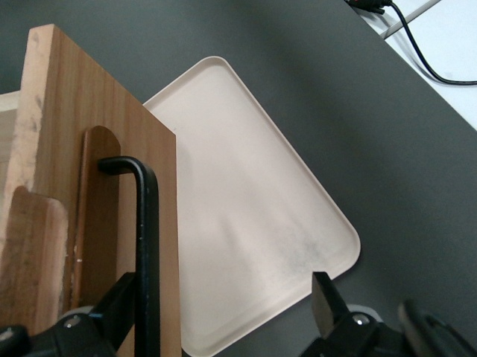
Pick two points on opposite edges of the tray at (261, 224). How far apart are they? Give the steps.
Real size ≈ 38.7 cm
Opposite edges: (147, 101), (282, 310)
Apparent size = √((282 - 147)² + (310 - 101)²) = 249 px
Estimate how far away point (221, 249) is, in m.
0.401
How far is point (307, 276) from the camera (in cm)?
36.4
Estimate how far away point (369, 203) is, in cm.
36.6
